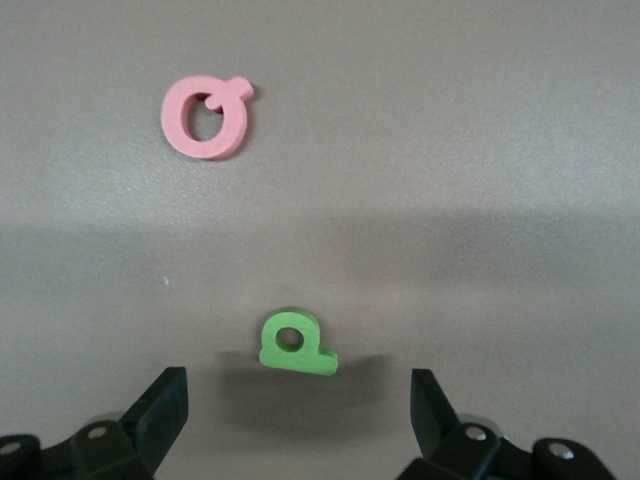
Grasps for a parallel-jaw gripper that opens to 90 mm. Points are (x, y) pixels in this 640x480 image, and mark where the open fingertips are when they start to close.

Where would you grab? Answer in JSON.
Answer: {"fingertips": [[171, 177], [257, 55]]}

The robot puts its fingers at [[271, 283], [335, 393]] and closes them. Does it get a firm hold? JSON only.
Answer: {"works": true}

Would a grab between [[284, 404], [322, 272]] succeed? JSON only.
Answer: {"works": true}

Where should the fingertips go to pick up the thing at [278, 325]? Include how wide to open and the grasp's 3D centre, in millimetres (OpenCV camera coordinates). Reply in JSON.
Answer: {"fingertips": [[293, 390], [309, 283]], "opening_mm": 47, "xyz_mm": [-9, 40, 165]}

